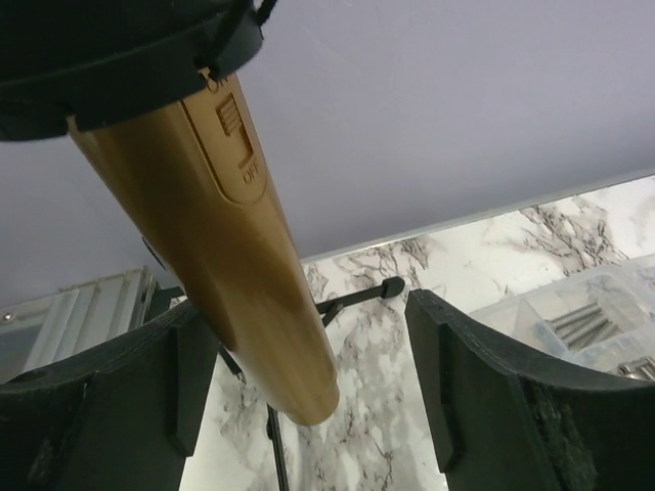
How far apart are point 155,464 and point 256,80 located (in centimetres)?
27.2

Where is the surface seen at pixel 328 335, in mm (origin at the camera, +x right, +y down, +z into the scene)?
(-2, 66, 306)

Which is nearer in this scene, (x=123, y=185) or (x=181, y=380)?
(x=123, y=185)

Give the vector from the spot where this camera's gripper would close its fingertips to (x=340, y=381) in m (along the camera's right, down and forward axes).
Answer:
(0.013, 0.072, 0.128)

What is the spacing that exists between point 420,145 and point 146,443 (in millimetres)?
324

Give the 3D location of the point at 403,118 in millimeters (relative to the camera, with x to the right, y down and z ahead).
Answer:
(62, -110, 339)

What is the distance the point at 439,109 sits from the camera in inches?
13.38

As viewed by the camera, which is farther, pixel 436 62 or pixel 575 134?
pixel 575 134

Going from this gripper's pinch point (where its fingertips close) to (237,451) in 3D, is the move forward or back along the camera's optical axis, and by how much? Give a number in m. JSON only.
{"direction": "forward", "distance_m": 0.105}

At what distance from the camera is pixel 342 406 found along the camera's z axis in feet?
0.864

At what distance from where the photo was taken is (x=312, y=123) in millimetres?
329

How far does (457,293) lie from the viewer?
12.23 inches

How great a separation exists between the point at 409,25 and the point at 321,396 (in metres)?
0.270

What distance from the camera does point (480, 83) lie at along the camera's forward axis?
0.331 meters

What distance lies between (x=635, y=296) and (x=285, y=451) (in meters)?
0.261

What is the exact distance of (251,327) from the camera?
10.7cm

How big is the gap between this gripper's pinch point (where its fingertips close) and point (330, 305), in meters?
0.131

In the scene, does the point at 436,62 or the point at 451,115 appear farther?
the point at 451,115

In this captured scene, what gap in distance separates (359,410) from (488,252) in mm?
171

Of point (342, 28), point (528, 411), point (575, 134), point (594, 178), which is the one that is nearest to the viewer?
point (528, 411)

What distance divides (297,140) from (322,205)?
7.0 centimetres

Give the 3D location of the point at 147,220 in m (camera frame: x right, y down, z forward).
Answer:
(-0.036, -0.005, 0.079)

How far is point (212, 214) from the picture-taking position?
8.0 cm

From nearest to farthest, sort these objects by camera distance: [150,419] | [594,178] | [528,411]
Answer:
[528,411] → [150,419] → [594,178]

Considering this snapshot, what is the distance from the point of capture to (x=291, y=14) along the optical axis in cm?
27.6

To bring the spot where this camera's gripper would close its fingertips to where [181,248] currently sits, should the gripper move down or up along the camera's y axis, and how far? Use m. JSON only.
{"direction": "up", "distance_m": 0.020}

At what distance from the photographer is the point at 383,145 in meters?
0.352
